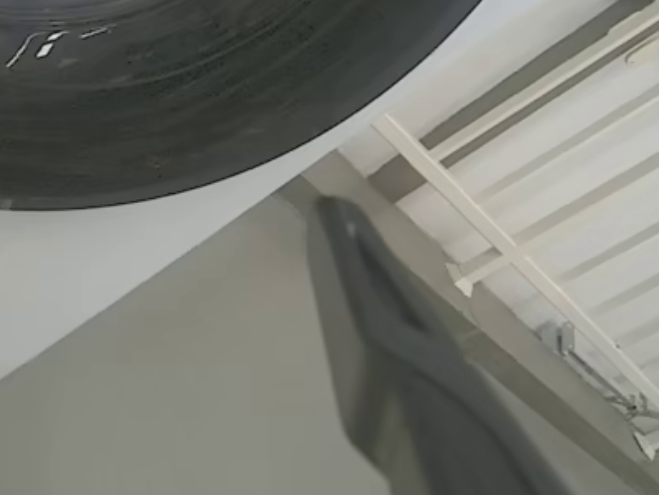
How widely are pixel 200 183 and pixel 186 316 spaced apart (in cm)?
65.1

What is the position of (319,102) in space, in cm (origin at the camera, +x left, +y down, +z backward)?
(0.4, -6.9, -39.5)

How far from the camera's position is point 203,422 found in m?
0.951

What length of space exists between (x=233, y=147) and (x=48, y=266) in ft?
0.584

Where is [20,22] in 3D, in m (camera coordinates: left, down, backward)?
(0.148, -0.107, -0.366)

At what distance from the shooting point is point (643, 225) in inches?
69.82

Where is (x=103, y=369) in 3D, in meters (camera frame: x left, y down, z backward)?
(0.233, 0.129, -0.849)

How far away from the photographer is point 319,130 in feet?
1.330

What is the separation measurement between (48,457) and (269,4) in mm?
509

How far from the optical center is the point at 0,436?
67.7cm

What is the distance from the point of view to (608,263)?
1819 mm

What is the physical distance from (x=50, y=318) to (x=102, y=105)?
214 millimetres

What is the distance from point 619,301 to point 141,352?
4.113 feet

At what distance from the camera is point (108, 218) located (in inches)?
19.16

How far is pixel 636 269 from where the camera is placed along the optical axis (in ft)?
6.071

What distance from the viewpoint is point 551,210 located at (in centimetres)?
171.3

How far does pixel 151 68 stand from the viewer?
37.7 centimetres
